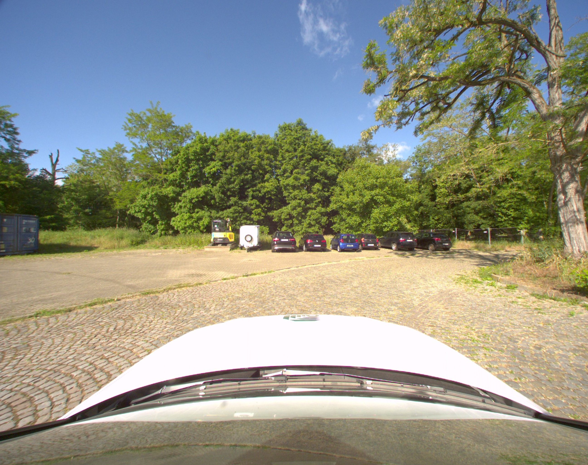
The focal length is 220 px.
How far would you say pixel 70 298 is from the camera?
17.1 feet

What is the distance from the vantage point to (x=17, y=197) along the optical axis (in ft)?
77.1

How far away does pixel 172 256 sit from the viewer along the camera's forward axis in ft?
44.7

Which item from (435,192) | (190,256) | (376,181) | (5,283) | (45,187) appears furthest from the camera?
(435,192)

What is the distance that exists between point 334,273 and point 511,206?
22327 mm

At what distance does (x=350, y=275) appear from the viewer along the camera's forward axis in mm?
7781

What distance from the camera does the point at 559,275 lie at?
5839mm

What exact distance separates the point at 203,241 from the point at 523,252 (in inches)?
859

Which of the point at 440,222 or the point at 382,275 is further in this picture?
the point at 440,222

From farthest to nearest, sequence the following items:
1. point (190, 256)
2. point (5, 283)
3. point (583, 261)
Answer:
1. point (190, 256)
2. point (5, 283)
3. point (583, 261)

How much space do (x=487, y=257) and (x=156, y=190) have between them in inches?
1323

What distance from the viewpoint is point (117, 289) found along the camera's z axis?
6.08 metres

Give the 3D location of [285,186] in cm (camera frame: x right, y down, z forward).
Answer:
(-176, -591, 2983)

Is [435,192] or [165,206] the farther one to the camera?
[435,192]

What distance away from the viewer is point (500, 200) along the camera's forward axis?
69.9 ft

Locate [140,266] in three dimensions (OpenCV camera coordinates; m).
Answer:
(-7.18, 1.58, 10.00)

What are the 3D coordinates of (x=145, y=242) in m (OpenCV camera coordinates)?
(-14.41, 1.07, 20.75)

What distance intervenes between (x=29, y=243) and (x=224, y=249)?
40.4 feet

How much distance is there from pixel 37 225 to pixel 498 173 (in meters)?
33.7

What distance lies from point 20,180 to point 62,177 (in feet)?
85.6

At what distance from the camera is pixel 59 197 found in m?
26.2

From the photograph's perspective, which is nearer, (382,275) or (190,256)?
(382,275)

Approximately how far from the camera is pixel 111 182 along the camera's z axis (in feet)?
109
